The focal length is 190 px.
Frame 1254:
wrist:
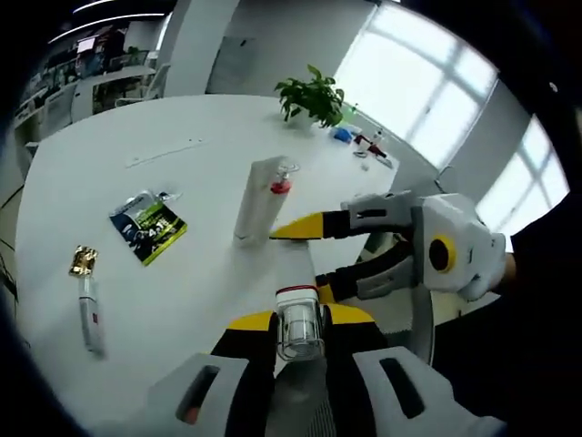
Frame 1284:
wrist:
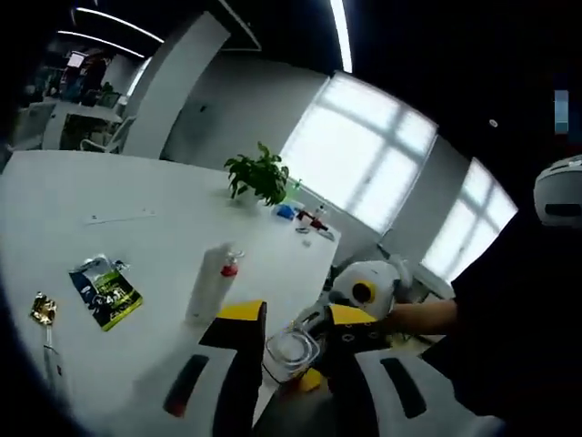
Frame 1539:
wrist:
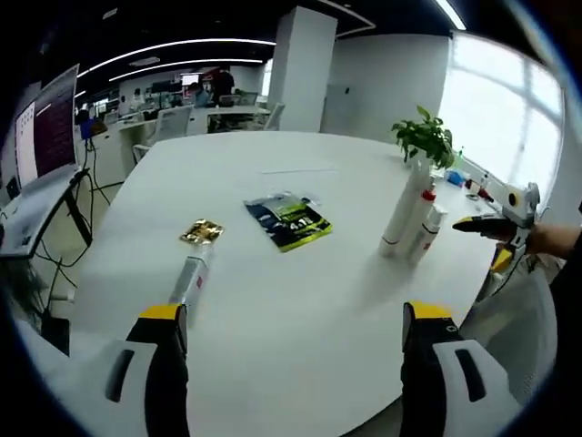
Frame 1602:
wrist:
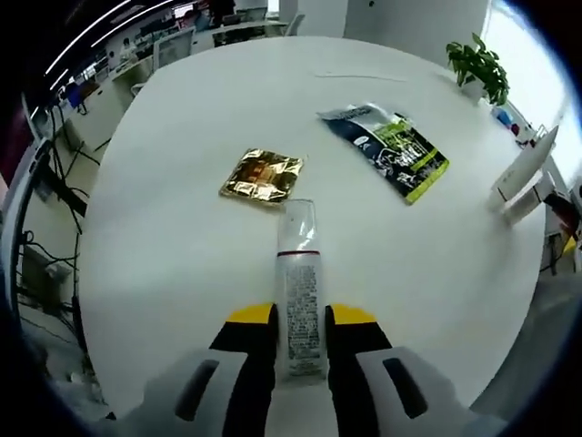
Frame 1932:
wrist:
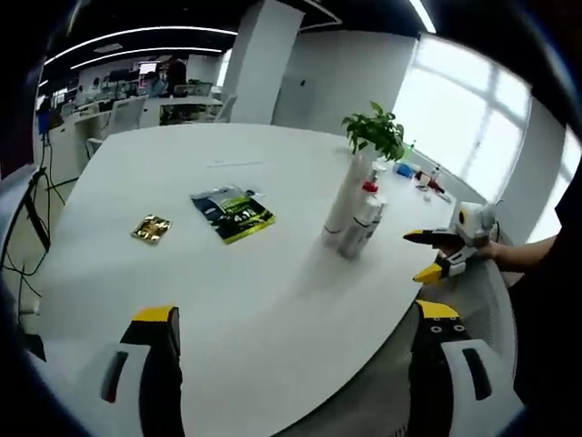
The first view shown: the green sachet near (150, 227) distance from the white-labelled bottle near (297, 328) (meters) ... 0.34
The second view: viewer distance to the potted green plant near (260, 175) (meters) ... 0.99
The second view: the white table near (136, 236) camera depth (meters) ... 0.38
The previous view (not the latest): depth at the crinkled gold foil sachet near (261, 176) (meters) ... 0.18
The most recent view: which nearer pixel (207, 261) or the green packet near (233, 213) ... pixel (207, 261)
